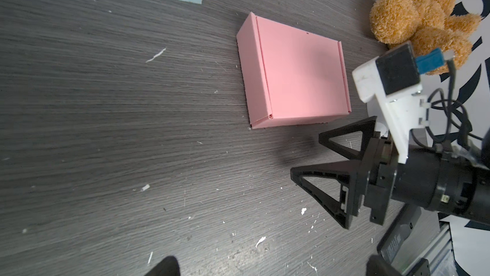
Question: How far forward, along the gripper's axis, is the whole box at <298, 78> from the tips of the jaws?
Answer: 183 mm

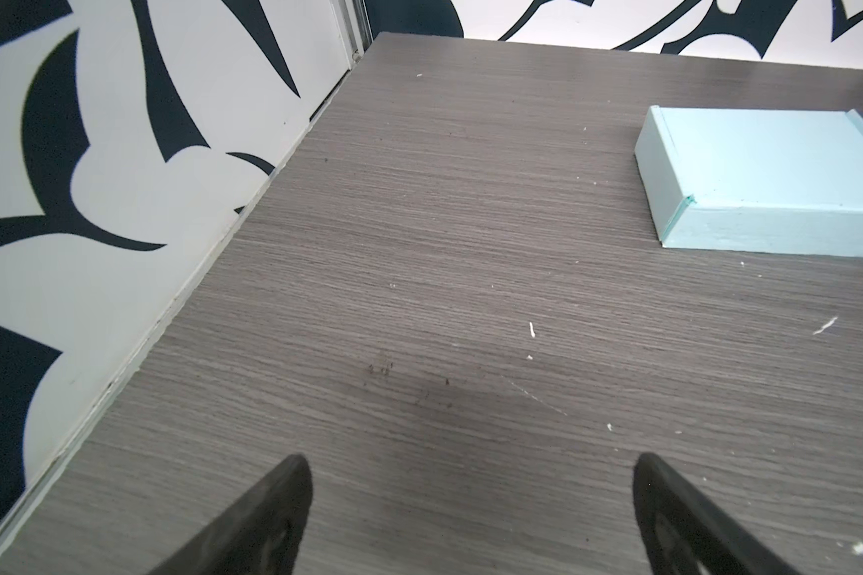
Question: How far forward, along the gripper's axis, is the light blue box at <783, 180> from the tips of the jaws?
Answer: 166 mm

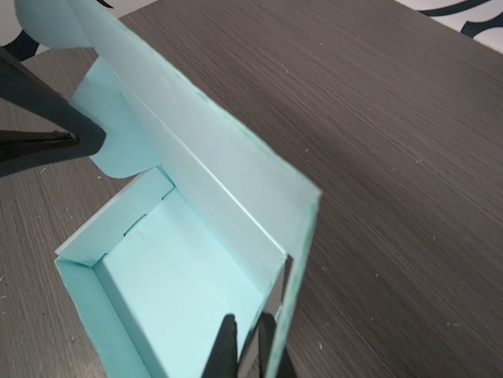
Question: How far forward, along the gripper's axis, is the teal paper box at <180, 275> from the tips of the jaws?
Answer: 112 mm

